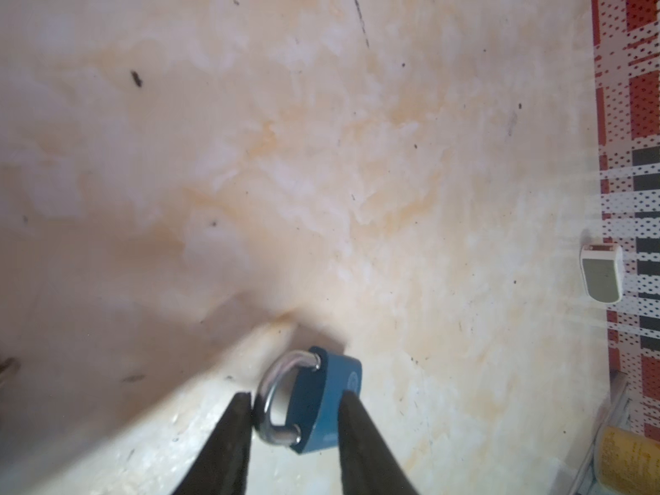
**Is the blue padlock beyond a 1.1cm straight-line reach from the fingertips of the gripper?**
yes

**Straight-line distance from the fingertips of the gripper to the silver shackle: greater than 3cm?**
no

